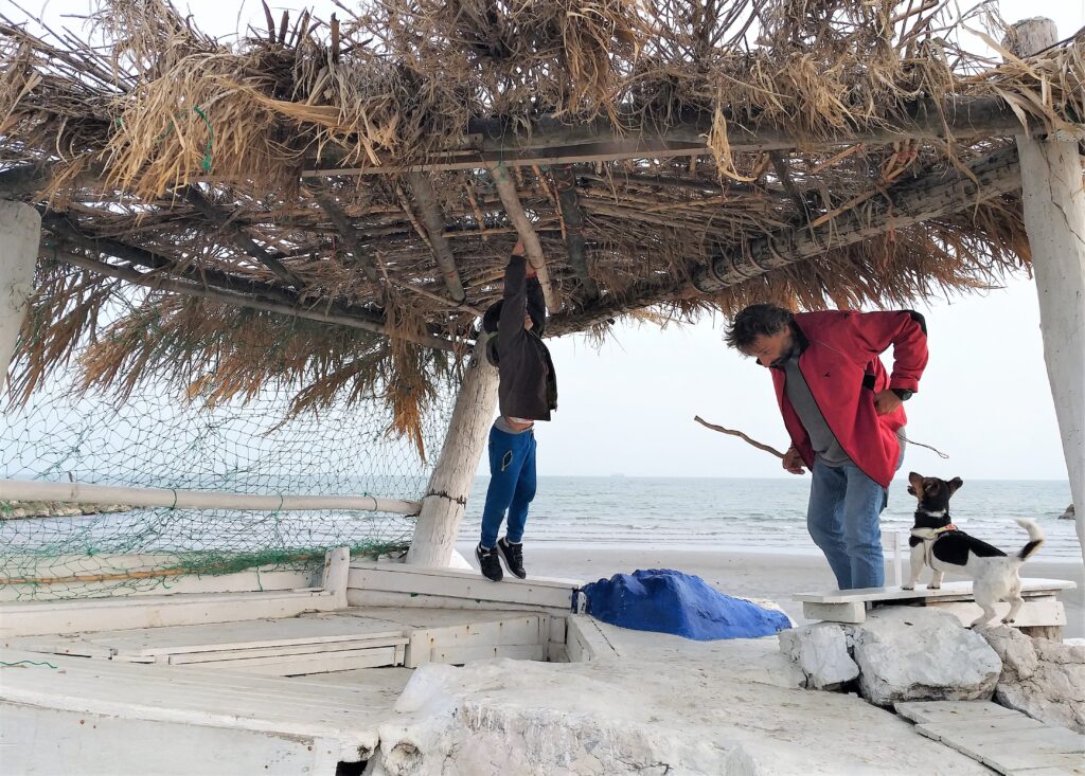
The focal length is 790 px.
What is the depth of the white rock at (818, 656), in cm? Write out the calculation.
Edges: (781, 653), (851, 653)
Real span ≈ 22.5 cm
Apparent span = 851 − 781 = 70 px
Depth = focal length × real span / apparent span = 790 × 22.5 / 70 = 253.9 cm
